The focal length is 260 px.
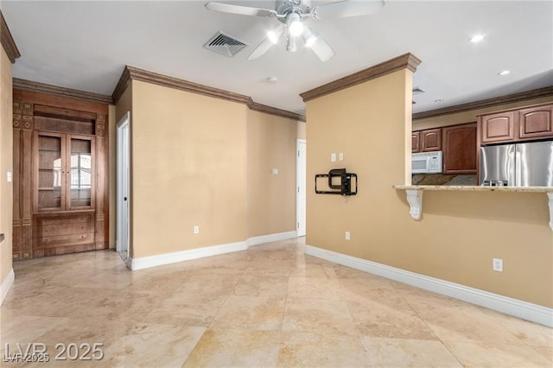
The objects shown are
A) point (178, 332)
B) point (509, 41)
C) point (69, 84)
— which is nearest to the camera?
point (178, 332)

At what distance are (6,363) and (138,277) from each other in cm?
153

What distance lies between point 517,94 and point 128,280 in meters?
6.36

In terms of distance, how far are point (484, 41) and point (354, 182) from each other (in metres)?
2.04

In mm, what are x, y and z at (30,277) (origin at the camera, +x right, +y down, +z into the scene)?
(-3049, 1163, 3219)

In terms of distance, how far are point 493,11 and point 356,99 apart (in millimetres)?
1608

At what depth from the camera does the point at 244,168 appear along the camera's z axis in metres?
4.64

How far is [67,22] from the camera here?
7.93 feet

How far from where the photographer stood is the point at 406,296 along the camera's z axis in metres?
2.73

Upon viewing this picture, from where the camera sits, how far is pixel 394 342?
1.93 meters

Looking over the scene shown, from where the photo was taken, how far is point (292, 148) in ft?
18.4

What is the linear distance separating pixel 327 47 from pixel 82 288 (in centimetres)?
356

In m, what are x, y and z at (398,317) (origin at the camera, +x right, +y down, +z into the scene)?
(1.08, 1.18, 2.29)

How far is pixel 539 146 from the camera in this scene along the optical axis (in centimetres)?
361

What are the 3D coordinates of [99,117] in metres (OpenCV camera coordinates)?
(-3.13, -1.17, 4.60)

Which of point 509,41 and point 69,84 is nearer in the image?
point 509,41

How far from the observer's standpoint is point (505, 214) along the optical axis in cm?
245

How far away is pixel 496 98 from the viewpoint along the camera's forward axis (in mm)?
4430

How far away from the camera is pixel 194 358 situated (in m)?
1.75

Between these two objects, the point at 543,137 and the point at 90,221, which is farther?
the point at 90,221

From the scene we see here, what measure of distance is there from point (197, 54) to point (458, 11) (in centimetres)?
261

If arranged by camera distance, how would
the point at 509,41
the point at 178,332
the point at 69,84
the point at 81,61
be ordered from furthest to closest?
the point at 69,84 > the point at 81,61 > the point at 509,41 > the point at 178,332
